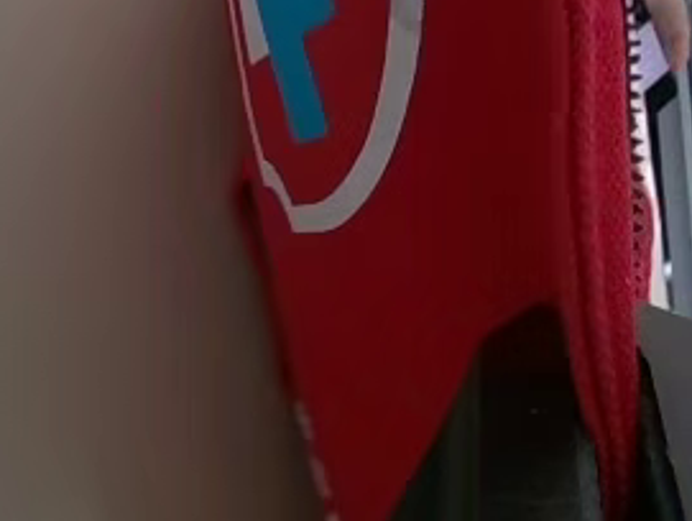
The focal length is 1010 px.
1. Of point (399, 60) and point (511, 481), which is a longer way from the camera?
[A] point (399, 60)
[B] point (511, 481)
A
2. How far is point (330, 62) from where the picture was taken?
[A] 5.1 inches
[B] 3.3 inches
A
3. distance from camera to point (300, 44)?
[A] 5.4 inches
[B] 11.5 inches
A
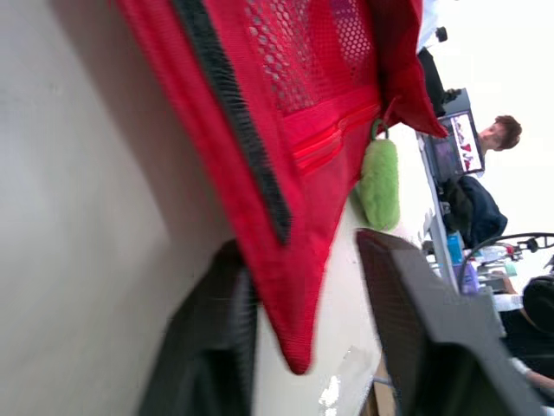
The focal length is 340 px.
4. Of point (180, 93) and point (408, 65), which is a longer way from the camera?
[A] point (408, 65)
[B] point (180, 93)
A
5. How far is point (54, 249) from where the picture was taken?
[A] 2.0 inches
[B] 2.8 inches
B
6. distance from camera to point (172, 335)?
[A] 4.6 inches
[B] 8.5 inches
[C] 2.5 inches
C
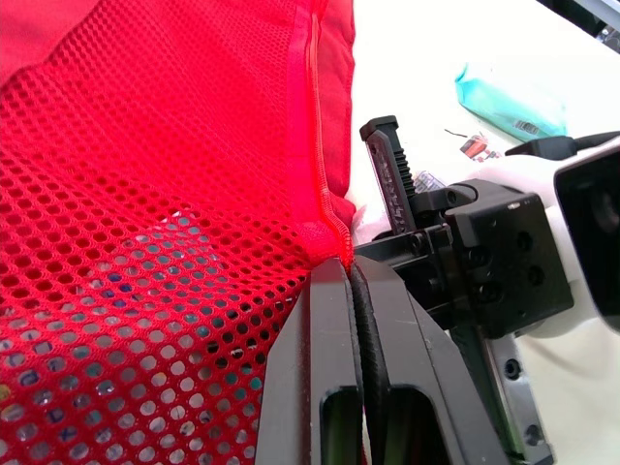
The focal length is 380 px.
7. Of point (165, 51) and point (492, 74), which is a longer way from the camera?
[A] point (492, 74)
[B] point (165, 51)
A
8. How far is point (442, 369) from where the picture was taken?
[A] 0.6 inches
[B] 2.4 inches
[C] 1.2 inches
B
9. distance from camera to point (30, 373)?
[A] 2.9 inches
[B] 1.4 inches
A
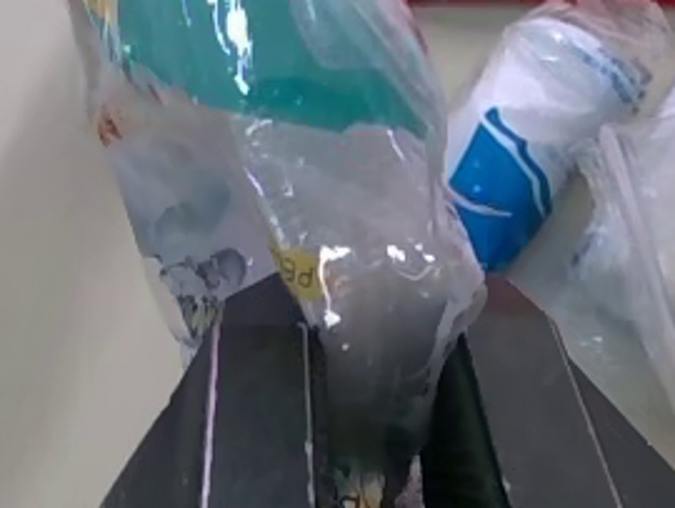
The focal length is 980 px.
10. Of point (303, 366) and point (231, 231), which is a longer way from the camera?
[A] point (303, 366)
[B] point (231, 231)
B
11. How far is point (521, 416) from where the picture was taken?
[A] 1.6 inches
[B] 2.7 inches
B
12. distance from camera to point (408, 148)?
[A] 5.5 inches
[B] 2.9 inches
B
